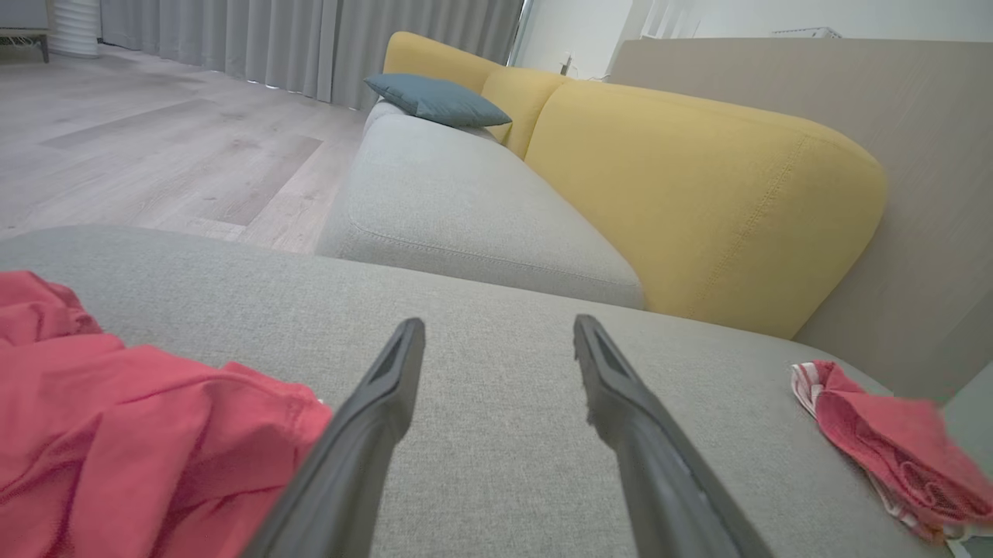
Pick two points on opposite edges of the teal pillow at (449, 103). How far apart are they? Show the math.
Real size ≈ 64.9 cm
Endpoints: (365, 79), (510, 120)
Size in the image = √((510 - 365)² + (120 - 79)²) = 151 px
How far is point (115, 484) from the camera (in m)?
0.105
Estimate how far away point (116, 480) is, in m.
0.105
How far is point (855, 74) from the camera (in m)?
0.735
